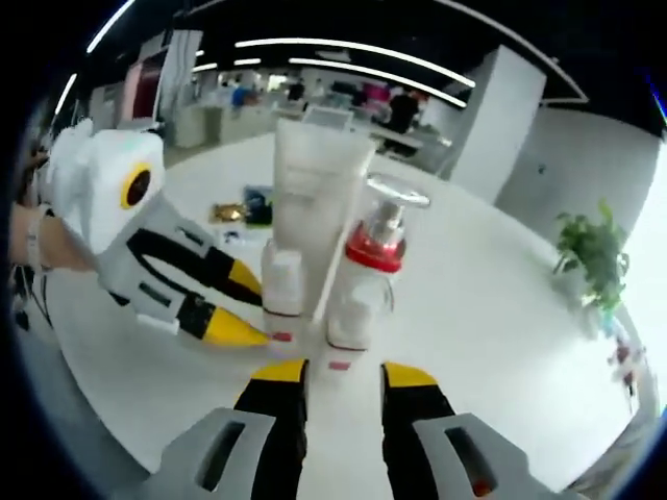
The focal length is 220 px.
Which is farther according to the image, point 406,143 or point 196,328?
point 406,143

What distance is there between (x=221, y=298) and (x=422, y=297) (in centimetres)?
26.1

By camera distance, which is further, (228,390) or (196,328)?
(228,390)

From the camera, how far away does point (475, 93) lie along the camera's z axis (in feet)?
6.344

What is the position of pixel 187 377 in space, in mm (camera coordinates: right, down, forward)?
(-144, 106, 142)

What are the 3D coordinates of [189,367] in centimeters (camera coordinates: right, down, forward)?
(-14.5, 9.8, 15.1)

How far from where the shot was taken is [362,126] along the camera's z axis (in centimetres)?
213.1

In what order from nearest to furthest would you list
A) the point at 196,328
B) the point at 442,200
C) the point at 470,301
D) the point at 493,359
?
the point at 196,328, the point at 493,359, the point at 470,301, the point at 442,200

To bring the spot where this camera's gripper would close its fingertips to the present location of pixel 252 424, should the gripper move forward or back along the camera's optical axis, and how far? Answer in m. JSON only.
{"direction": "back", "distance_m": 0.080}

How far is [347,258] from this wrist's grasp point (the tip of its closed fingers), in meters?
0.058

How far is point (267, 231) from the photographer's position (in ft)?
1.063

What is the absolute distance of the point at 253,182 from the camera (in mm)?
442

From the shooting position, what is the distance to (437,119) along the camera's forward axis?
3.903 m

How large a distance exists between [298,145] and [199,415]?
219 millimetres

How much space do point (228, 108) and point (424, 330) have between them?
3.153m

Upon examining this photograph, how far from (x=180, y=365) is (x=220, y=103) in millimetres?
3482

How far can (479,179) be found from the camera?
7.607 feet

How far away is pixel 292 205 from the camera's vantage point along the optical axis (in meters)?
0.133

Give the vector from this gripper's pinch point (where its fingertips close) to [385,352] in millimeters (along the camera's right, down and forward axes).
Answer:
(31, 43, 94)

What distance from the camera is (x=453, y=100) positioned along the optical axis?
3541 mm

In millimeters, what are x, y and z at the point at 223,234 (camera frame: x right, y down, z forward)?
(-182, -39, 294)

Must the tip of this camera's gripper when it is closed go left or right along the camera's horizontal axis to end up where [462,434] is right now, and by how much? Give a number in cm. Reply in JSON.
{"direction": "right", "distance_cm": 2.3}

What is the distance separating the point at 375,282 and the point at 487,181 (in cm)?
300.3

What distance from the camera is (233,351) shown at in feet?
0.589

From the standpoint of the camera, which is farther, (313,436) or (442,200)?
(442,200)

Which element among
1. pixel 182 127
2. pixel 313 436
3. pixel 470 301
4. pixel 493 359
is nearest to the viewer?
pixel 313 436

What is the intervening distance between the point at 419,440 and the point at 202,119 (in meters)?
3.866
